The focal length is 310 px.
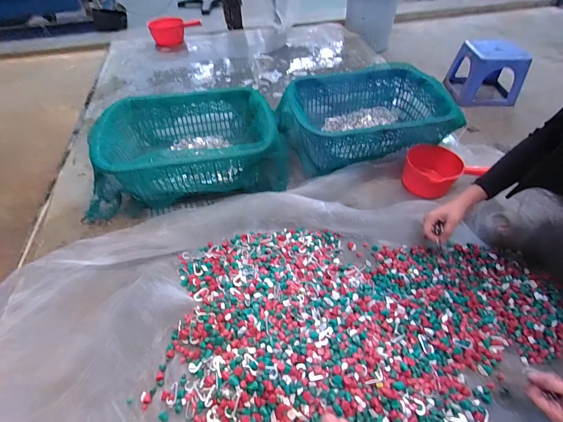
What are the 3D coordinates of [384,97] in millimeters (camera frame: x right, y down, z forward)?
(369, -405, 1108)

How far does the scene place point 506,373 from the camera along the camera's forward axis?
1.874ft

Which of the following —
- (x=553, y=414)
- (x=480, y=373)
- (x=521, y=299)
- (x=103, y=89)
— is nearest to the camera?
(x=553, y=414)

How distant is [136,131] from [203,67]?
0.720m

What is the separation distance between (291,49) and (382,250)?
4.495 ft

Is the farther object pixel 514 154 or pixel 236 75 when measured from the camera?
pixel 236 75

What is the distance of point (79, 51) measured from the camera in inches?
79.23

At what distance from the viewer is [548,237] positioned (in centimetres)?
67.2

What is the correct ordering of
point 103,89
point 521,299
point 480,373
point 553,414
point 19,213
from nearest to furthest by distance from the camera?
1. point 553,414
2. point 480,373
3. point 521,299
4. point 19,213
5. point 103,89

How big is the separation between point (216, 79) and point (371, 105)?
27.84 inches

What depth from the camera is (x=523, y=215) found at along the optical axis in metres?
0.702

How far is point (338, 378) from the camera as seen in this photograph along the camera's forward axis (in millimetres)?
529

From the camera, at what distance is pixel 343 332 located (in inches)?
22.75

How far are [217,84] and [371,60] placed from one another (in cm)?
76.3

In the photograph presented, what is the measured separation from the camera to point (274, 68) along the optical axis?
145.6 cm

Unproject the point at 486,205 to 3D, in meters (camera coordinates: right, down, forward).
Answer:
(0.512, -0.013, 0.775)

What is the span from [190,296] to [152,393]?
183 millimetres

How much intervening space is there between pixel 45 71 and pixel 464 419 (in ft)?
8.336

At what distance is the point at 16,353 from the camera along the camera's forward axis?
588 millimetres

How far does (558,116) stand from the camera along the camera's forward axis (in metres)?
0.608

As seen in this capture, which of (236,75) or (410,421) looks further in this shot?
(236,75)

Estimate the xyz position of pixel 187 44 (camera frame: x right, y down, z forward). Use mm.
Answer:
(-503, -893, 1673)

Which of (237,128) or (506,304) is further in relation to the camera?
(237,128)
